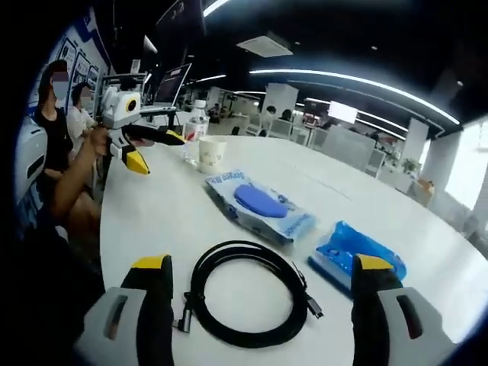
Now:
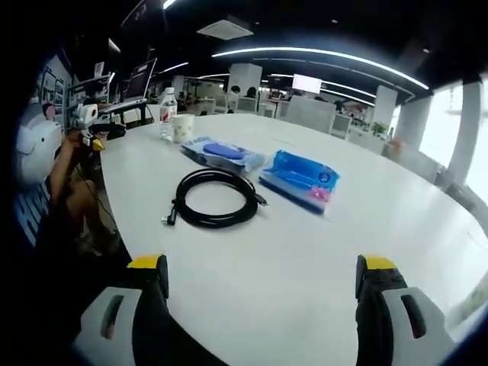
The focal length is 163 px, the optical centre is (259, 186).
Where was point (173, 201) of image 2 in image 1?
[186, 295]
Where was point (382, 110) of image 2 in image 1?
[412, 145]
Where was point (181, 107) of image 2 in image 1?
[214, 119]
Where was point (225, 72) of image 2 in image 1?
[261, 91]
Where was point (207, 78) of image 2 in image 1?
[243, 94]
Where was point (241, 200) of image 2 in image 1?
[284, 296]
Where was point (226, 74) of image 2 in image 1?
[263, 92]
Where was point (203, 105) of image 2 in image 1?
[236, 121]
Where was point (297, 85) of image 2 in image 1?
[333, 113]
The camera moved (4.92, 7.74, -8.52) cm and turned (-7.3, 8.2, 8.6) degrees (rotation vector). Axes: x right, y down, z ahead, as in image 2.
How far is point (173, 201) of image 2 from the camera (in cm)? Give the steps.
In image 1: (186, 295)
Lens distortion: too large to triangulate
Depth ≈ 20.4 cm
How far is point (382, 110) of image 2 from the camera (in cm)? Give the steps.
In image 1: (412, 145)
Lens distortion: too large to triangulate
Depth ≈ 398.4 cm
